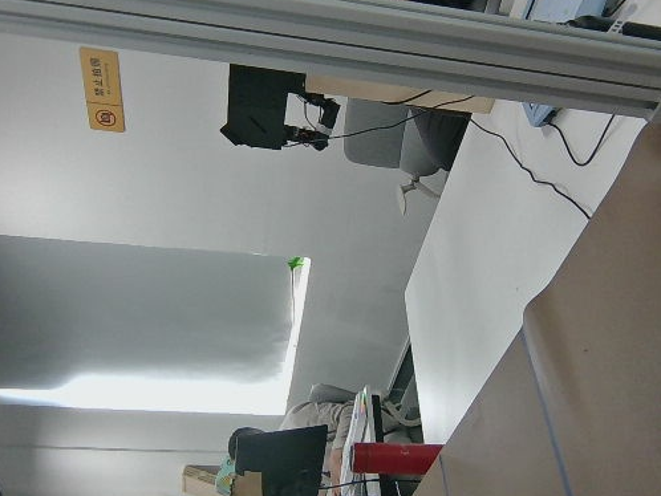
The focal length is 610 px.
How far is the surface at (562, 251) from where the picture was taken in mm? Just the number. 943
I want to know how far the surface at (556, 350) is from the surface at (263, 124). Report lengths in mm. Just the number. 808
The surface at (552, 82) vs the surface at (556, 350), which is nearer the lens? surface at (552, 82)
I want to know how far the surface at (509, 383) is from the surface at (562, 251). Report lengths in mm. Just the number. 233
